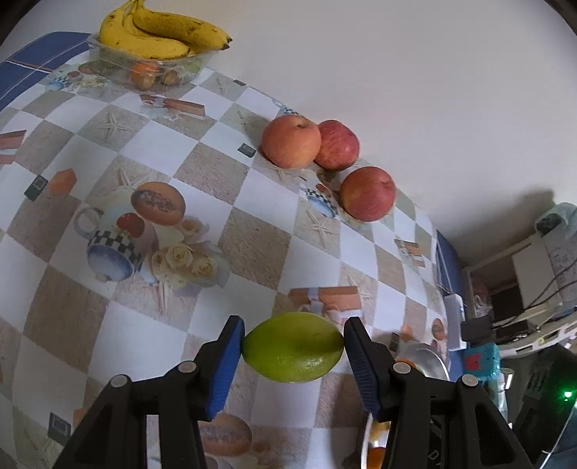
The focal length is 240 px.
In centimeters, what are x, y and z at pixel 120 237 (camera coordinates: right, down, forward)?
(-13.5, -0.1, 16.0)

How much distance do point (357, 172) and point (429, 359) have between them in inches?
11.27

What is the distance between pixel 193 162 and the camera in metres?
0.225

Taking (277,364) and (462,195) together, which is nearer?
(277,364)

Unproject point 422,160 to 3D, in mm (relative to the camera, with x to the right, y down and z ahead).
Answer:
(262, -152, 406)

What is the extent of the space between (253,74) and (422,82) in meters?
0.276

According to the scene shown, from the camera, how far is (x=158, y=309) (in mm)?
156

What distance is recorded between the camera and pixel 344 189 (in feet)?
1.039

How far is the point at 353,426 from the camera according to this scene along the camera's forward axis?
190 millimetres

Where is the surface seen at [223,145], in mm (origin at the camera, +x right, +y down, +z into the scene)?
(-75, -104, 259)

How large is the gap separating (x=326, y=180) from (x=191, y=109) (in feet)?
0.700

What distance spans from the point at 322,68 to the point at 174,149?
0.863 feet

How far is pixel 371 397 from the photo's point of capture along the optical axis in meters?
0.066

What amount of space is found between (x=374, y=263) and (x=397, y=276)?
0.172 feet

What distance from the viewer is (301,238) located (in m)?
0.254

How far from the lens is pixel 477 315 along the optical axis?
0.494 m

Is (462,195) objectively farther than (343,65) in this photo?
Yes

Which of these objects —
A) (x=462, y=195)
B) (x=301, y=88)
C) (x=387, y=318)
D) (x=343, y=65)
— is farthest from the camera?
(x=462, y=195)

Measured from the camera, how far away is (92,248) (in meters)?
0.143

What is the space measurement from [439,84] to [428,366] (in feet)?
1.467

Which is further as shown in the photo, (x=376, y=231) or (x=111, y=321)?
(x=376, y=231)

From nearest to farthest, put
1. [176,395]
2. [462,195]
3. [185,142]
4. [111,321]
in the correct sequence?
[176,395], [111,321], [185,142], [462,195]

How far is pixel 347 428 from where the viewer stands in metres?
0.186
